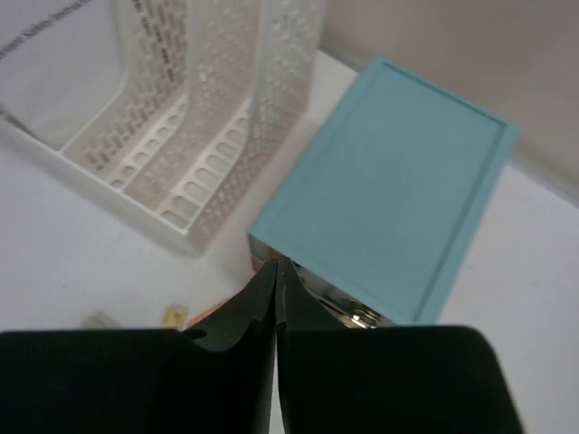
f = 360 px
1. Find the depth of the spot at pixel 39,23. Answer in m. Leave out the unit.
0.323
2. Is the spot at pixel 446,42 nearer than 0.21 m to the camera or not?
nope
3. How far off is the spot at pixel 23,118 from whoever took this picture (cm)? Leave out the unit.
35.5
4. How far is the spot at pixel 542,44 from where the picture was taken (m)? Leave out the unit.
0.383
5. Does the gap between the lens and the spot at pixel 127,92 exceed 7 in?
yep
